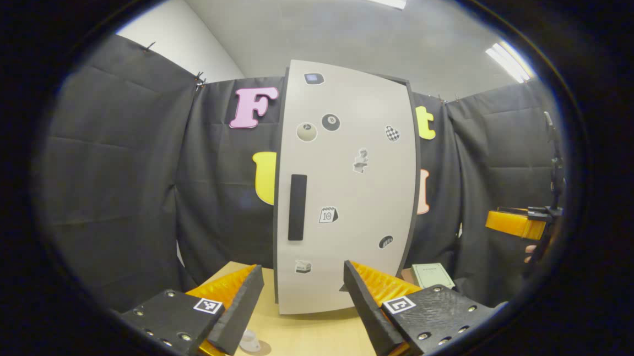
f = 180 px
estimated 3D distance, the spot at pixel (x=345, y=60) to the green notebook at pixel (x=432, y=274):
2.78 meters
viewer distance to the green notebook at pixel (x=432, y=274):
0.65 meters
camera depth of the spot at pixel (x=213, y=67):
1.50 meters
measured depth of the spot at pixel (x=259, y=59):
1.96 meters
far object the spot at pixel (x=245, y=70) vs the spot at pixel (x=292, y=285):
the spot at pixel (x=245, y=70)
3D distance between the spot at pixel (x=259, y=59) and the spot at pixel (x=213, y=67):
0.79 meters
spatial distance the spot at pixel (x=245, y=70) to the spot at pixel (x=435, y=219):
3.23 meters
